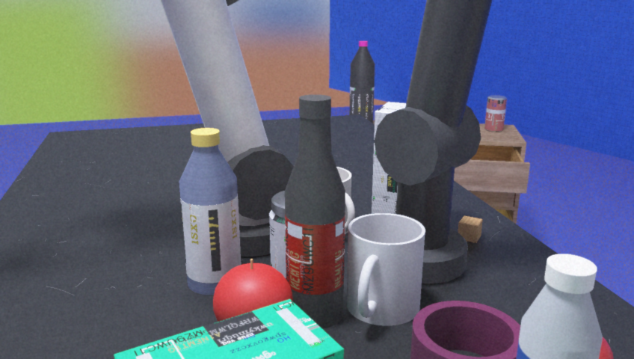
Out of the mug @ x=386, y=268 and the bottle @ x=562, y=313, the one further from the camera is the mug.
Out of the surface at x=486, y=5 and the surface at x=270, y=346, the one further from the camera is the surface at x=486, y=5.
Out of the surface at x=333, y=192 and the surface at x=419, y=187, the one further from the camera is the surface at x=419, y=187.
